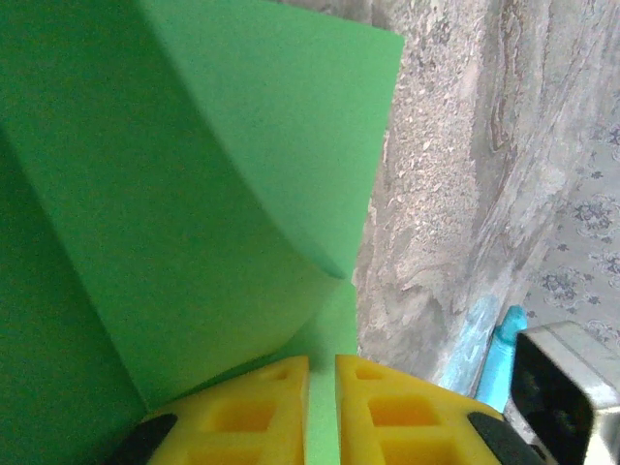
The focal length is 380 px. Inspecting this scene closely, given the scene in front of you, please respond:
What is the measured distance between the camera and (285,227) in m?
0.072

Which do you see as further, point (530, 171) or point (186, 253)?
point (530, 171)

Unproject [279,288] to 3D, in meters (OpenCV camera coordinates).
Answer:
(-0.007, 0.011, 0.077)

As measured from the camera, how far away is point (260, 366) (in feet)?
0.270

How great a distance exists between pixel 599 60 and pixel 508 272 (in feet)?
0.572

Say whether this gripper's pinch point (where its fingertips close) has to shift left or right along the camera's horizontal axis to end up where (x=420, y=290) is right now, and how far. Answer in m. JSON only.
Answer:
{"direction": "right", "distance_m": 0.044}

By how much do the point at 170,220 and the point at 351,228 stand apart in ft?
0.152

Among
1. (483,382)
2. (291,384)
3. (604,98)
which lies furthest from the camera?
(483,382)

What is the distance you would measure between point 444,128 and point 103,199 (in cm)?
10.0

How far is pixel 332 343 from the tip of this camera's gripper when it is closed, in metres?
0.009

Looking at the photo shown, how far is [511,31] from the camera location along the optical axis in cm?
12.9

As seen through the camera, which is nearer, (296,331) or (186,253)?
(186,253)

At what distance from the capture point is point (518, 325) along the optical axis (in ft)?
1.235

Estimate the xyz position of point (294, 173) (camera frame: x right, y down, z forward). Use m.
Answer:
(-0.004, -0.011, 0.069)

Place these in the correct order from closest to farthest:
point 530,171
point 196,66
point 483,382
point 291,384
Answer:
point 196,66
point 291,384
point 530,171
point 483,382

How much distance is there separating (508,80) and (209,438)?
154mm

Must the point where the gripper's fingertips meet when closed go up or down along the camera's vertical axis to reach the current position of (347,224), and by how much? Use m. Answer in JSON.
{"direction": "up", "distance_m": 0.037}

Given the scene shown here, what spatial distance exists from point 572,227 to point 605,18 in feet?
1.287

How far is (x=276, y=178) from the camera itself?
6.6 centimetres

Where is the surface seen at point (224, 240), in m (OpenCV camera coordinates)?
(-0.015, 0.001, 0.063)

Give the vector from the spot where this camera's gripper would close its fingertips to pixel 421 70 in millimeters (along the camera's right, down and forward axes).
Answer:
(25, -76, 1)

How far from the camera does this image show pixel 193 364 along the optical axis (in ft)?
0.224

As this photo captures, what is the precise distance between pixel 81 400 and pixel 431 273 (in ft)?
0.449

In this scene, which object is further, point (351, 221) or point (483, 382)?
point (483, 382)

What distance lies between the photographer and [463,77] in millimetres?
114

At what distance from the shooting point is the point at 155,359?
6.2cm

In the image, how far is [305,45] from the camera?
0.061 meters
